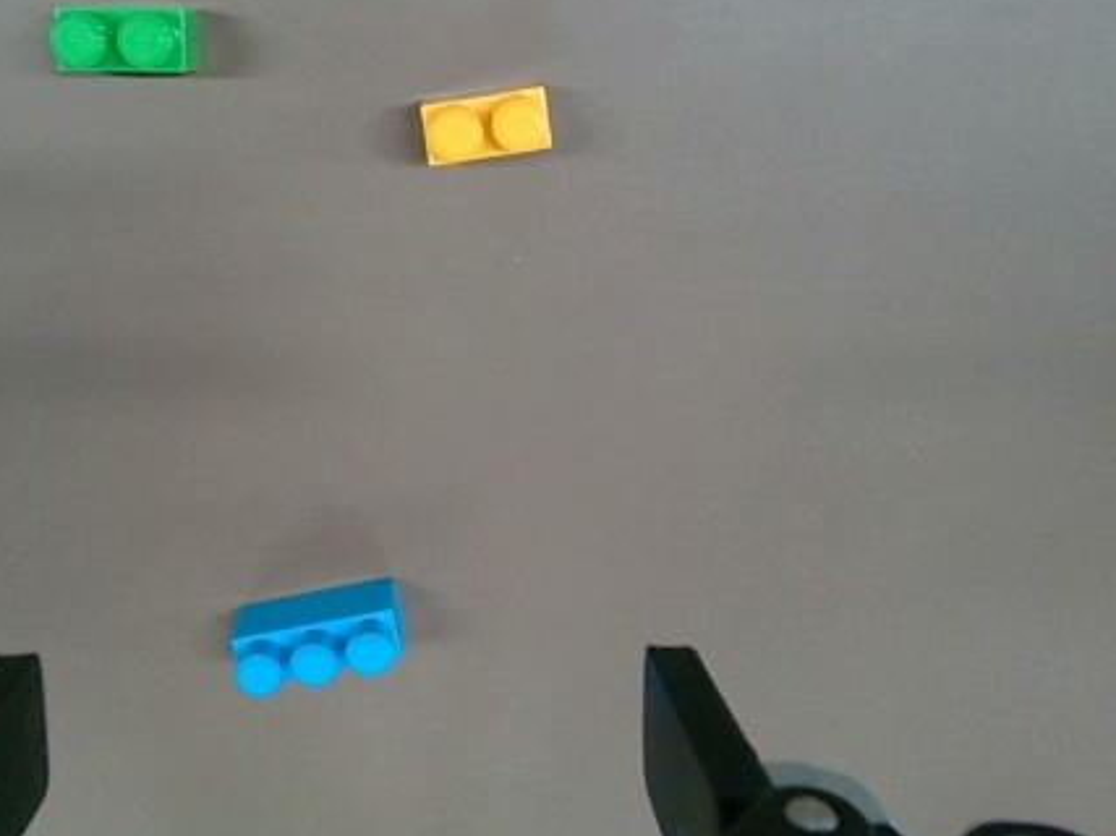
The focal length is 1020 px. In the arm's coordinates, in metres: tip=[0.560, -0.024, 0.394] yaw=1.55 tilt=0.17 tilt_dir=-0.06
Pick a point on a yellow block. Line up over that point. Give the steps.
Yellow block: at (500, 124)
Where the gripper would land: (397, 211)
Error right in the image ≈ 0.052 m
Error up in the image ≈ 0.051 m
Image right, in the arm's axes = (cos(yaw), sin(yaw)) = (cos(1.55), sin(1.55)) = (0.021, 1.000)
Image up, in the arm's axes = (-sin(yaw), cos(yaw)) = (-1.000, 0.021)
Move = error right × image right + error up × image up = 0.052 × (0.021, 1.000) + 0.051 × (-1.000, 0.021) = (-0.050, 0.053) m
Target = tip + move = (0.560, -0.024) + (-0.050, 0.053) = (0.510, 0.029) m
Length of the move = √((-0.050)² + 0.053²) = 0.073 m
Already lined up (within 0.02 m)? 0.073 ≥ 0.02, so no
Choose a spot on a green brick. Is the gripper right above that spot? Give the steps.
Green brick: at (95, 37)
Where the gripper would land: (397, 211)
Error right in the image ≈ -0.140 m
Error up in the image ≈ 0.096 m
Image right, in the arm's axes = (cos(yaw), sin(yaw)) = (cos(1.55), sin(1.55)) = (0.021, 1.000)
Image up, in the arm's axes = (-sin(yaw), cos(yaw)) = (-1.000, 0.021)
Move = error right × image right + error up × image up = -0.140 × (0.021, 1.000) + 0.096 × (-1.000, 0.021) = (-0.099, -0.138) m
Target = tip + move = (0.560, -0.024) + (-0.099, -0.138) = (0.461, -0.162) m
Length of the move = √((-0.099)² + (-0.138)²) = 0.170 m
Lined up (within 0.02 m)? 0.170 ≥ 0.02, so no
